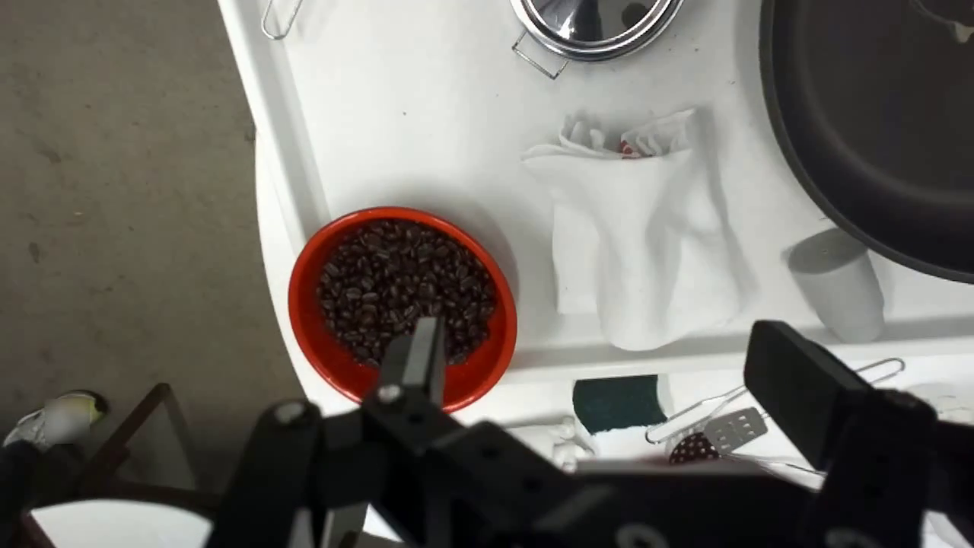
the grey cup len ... 7.9 centimetres
